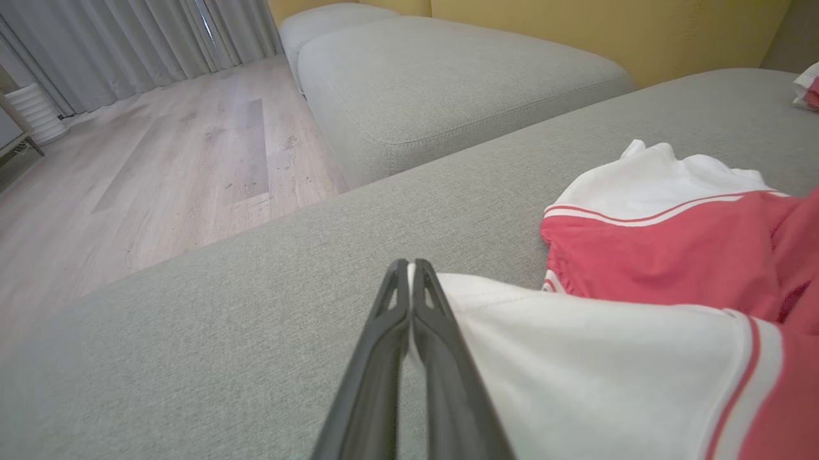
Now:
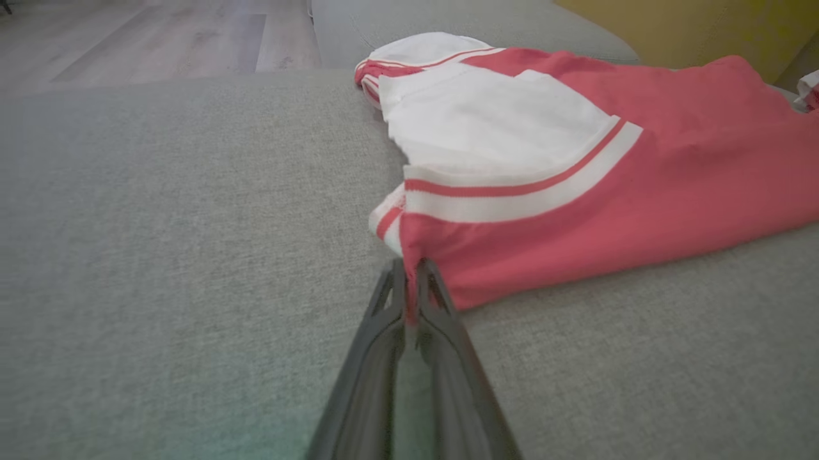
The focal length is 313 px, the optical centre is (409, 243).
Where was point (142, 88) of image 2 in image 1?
[210, 273]
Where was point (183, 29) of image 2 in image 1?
[193, 133]
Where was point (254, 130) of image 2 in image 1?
[321, 309]
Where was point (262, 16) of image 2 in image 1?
[258, 101]
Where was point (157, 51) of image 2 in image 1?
[176, 160]
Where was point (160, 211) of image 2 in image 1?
[278, 425]
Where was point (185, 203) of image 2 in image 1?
[295, 412]
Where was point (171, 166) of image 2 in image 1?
[269, 370]
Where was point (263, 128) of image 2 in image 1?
[327, 306]
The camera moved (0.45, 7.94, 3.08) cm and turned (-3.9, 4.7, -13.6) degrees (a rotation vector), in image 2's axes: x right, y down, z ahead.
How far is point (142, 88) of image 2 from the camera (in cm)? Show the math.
Same point in image 1: (210, 273)
Lens distortion: too large to triangulate
Depth by eye ≈ 22.1 cm
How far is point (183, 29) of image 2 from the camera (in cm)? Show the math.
Same point in image 1: (193, 133)
Lens distortion: too large to triangulate
Depth by eye ≈ 148.1 cm
